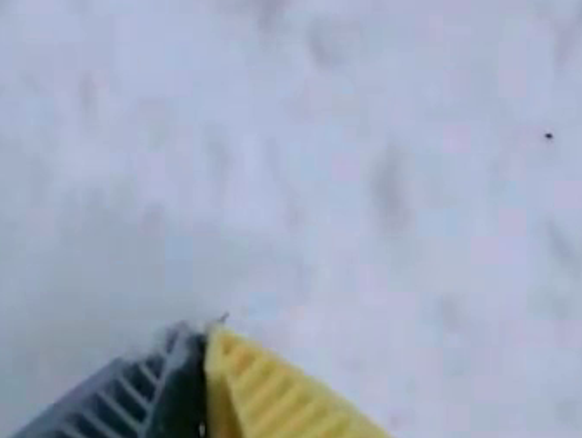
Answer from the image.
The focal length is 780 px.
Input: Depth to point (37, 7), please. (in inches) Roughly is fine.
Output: approximately 6 in
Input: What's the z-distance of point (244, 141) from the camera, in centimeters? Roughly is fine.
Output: approximately 14 cm
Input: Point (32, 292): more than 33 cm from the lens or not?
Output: no
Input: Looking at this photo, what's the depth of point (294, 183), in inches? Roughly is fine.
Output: approximately 5 in
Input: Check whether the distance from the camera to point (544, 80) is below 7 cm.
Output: no
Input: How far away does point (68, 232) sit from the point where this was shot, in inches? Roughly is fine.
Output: approximately 6 in
